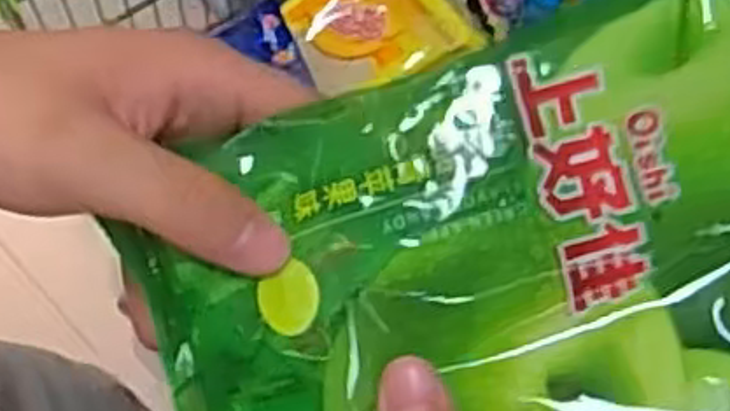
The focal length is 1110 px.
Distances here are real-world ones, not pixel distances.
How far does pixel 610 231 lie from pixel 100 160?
13.4 cm

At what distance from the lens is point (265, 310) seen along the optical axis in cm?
30.1

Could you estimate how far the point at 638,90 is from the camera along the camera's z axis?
0.299 metres

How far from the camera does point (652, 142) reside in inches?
11.86

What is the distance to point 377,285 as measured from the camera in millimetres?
295

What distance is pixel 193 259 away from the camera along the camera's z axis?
0.306 m

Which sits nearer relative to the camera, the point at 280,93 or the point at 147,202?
the point at 147,202

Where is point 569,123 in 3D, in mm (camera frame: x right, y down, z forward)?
(54, -21, 298)

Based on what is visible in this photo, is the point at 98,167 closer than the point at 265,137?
Yes

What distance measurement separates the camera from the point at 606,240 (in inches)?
11.74

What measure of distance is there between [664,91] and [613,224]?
0.122ft

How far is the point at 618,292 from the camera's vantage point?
0.988 ft

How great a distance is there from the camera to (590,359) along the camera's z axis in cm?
29.8

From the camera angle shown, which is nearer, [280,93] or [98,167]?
[98,167]

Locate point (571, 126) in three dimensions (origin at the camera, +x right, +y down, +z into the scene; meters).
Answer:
(0.054, -0.020, 0.298)

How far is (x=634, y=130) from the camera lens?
0.301m

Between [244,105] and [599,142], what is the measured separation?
9.8 cm

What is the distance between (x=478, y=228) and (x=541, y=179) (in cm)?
2.1

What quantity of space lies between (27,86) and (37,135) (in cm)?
1.7

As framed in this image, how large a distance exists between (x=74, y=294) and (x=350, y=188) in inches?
51.19

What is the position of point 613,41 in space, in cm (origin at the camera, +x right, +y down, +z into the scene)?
(6.5, -4.3, 29.9)
